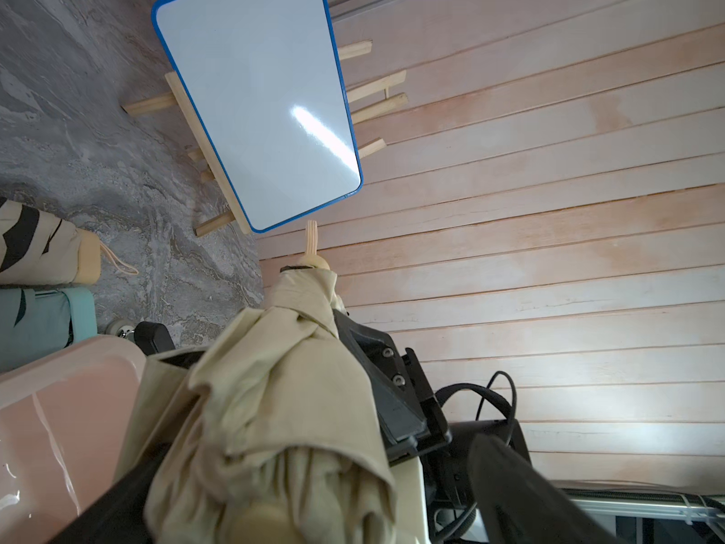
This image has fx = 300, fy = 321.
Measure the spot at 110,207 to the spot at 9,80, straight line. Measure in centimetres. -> 13 centimetres
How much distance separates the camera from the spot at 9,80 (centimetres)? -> 25 centimetres
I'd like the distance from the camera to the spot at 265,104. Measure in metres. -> 0.41 metres
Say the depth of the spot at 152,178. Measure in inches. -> 16 inches
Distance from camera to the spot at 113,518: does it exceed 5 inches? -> no
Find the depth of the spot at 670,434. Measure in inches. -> 28 inches
